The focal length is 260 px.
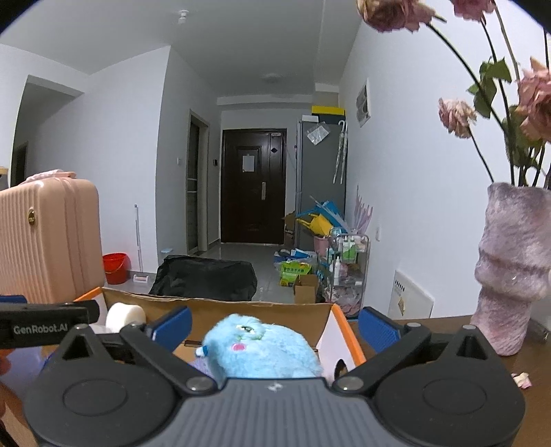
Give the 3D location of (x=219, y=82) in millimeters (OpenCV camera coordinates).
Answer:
(-892, -2624, 3358)

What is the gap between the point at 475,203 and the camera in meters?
0.605

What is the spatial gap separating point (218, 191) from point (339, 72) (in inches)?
115.76

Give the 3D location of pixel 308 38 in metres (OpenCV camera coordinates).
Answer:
(0.348, -2.313, 2.108)

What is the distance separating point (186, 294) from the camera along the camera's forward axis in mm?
1139

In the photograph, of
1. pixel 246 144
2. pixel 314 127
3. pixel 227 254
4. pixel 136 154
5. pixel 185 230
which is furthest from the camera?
pixel 246 144

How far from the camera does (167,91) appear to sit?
231.5 centimetres

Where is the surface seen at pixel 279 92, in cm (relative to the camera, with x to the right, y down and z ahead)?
(5.1, -268.1, 383.5)

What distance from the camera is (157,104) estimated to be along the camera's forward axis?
87.86 inches

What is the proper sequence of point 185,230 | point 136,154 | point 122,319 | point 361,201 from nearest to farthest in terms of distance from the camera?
point 122,319
point 361,201
point 136,154
point 185,230

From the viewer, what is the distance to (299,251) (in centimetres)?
277.7

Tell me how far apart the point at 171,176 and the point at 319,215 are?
1.774 m

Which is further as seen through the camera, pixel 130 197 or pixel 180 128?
pixel 180 128

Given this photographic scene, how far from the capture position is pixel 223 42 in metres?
2.188

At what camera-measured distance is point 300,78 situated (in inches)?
126.59

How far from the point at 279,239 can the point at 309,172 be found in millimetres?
2152

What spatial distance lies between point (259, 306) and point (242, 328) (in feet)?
0.429

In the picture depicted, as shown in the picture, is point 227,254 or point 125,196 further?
point 227,254

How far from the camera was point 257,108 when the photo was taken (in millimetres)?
4206

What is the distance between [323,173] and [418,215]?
72.87 inches

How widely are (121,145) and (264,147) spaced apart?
267.5 centimetres

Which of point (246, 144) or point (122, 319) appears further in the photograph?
point (246, 144)

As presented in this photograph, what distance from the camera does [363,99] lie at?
5.763 ft
